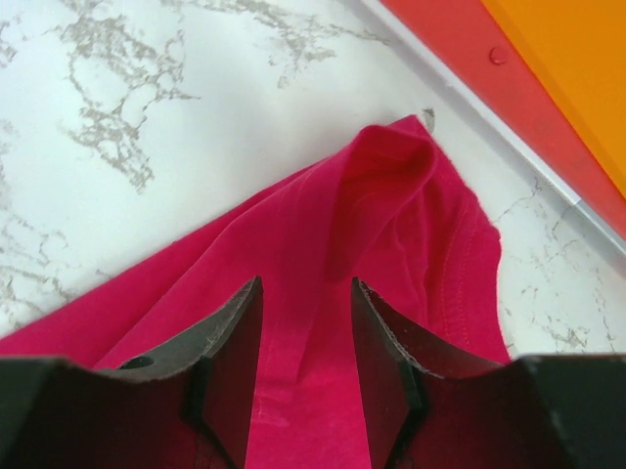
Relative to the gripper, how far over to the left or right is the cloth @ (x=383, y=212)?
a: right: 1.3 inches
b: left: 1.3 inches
a
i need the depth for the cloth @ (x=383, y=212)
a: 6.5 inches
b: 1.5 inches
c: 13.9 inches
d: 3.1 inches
a
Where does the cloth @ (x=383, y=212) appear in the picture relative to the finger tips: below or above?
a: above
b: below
a
